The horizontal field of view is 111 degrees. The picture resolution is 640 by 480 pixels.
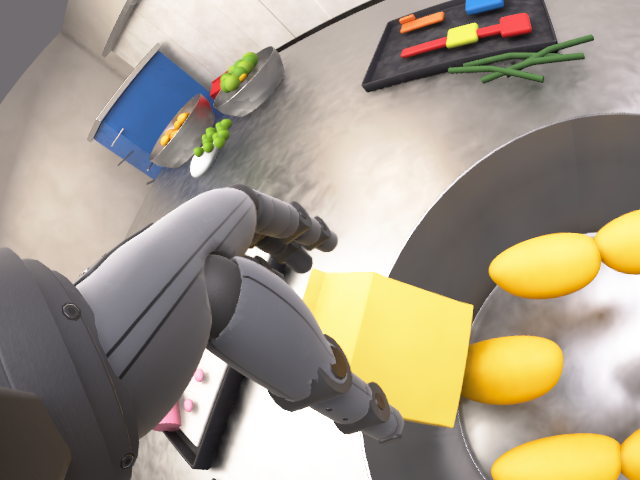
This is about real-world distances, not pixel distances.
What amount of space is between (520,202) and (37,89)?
12.794 feet

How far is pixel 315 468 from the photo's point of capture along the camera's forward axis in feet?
1.65

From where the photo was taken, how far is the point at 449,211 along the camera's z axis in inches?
15.61

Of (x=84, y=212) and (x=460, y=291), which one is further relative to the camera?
(x=84, y=212)

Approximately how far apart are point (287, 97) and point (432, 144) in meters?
0.88

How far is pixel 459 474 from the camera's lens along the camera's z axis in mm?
331

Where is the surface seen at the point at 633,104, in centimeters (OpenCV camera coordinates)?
(60.9, -26.3, 39.8)

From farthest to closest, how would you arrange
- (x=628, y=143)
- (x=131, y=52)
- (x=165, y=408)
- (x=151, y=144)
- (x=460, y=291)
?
(x=131, y=52)
(x=151, y=144)
(x=460, y=291)
(x=628, y=143)
(x=165, y=408)

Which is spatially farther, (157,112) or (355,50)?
(157,112)

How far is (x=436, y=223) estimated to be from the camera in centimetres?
39.7

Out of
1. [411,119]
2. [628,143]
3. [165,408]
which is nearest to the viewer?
[165,408]

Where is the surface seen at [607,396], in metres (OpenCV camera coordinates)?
(0.374, 0.204, 0.281)

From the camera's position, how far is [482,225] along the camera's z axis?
0.43 meters

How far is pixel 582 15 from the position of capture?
1.786 feet

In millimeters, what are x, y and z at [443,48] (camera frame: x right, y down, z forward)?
(371, -575, 833)

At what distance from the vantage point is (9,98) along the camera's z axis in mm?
2015

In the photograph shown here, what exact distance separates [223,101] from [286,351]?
1907 millimetres

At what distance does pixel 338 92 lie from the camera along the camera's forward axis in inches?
43.04

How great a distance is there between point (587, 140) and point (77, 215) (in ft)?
11.99

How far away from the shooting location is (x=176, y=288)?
0.07m

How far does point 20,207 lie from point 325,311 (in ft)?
11.44

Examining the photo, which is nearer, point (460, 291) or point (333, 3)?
point (460, 291)

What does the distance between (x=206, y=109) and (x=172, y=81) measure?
0.73 metres
